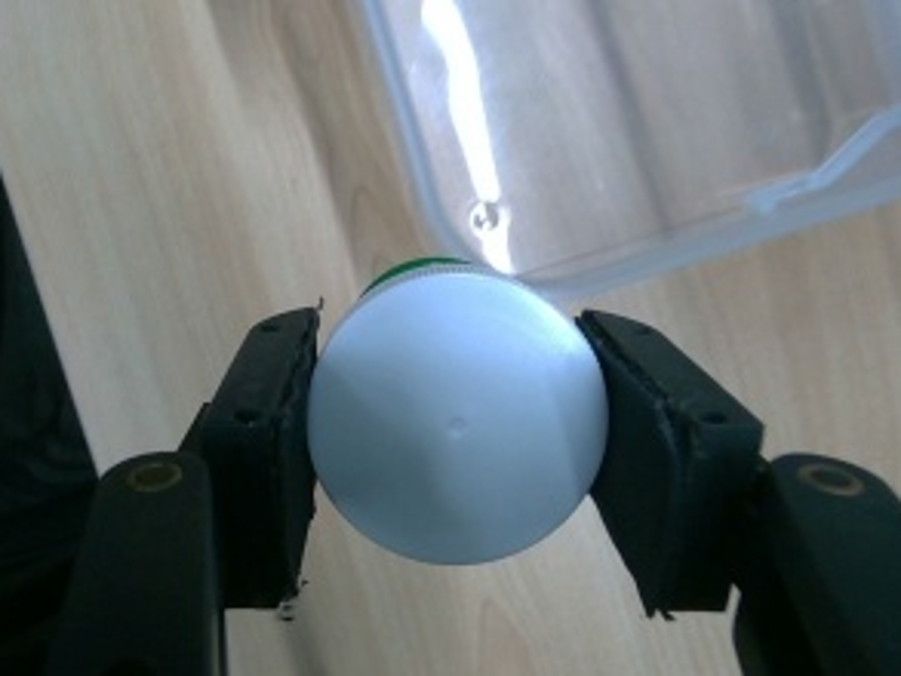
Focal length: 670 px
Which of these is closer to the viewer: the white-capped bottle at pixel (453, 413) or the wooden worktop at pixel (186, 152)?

the white-capped bottle

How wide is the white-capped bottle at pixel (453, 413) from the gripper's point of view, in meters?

about 0.039 m

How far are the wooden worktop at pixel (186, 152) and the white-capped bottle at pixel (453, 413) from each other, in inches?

about 8.6 in

